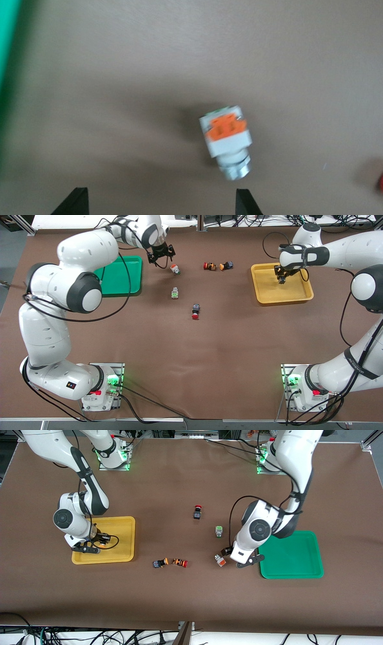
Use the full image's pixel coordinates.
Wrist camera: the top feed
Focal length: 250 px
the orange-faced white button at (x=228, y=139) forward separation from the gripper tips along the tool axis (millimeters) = 74
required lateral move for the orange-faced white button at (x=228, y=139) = right
